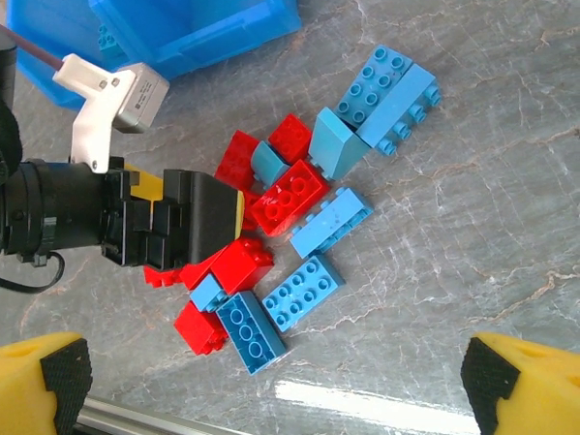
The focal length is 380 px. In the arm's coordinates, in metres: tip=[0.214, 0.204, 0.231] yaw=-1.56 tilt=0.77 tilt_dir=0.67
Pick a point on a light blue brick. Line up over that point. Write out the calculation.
Light blue brick: pixel (316, 280)
Where the gripper would land: (426, 286)
Offset right in the picture ≈ -0.080 m
Offset up in the picture ≈ 0.004 m
Picture right, in the arm's axes = (cos(yaw), sin(yaw)) = (cos(-1.56), sin(-1.56)) = (0.011, -1.000)
Picture up, in the arm's axes = (-sin(yaw), cos(yaw)) = (1.000, 0.011)
Move = offset right * picture right + offset up * picture up = -0.080 * (0.011, -1.000) + 0.004 * (1.000, 0.011) = (0.003, 0.080) m
New position = tip + move = (0.214, 0.204) + (0.003, 0.080) = (0.217, 0.284) m
Distance to move = sqrt(0.003^2 + 0.080^2) = 0.080 m
Lined up to begin with (within 0.02 m)? 0.080 >= 0.02, so no
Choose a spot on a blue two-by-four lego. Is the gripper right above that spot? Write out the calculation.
Blue two-by-four lego: pixel (338, 217)
Where the gripper would land: (426, 286)
Offset right in the picture ≈ -0.054 m
Offset up in the picture ≈ 0.052 m
Picture right, in the arm's axes = (cos(yaw), sin(yaw)) = (cos(-1.56), sin(-1.56)) = (0.011, -1.000)
Picture up, in the arm's axes = (-sin(yaw), cos(yaw)) = (1.000, 0.011)
Move = offset right * picture right + offset up * picture up = -0.054 * (0.011, -1.000) + 0.052 * (1.000, 0.011) = (0.051, 0.055) m
New position = tip + move = (0.214, 0.204) + (0.051, 0.055) = (0.265, 0.259) m
Distance to move = sqrt(0.051^2 + 0.055^2) = 0.075 m
Lined up (within 0.02 m)? 0.075 >= 0.02, so no
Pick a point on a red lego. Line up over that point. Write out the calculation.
Red lego: pixel (290, 198)
Where the gripper would land: (426, 286)
Offset right in the picture ≈ -0.102 m
Offset up in the picture ≈ 0.071 m
Picture right, in the arm's axes = (cos(yaw), sin(yaw)) = (cos(-1.56), sin(-1.56)) = (0.011, -1.000)
Picture up, in the arm's axes = (-sin(yaw), cos(yaw)) = (1.000, 0.011)
Move = offset right * picture right + offset up * picture up = -0.102 * (0.011, -1.000) + 0.071 * (1.000, 0.011) = (0.070, 0.103) m
New position = tip + move = (0.214, 0.204) + (0.070, 0.103) = (0.284, 0.307) m
Distance to move = sqrt(0.070^2 + 0.103^2) = 0.125 m
Lined up to begin with (within 0.02 m)? 0.125 >= 0.02, so no
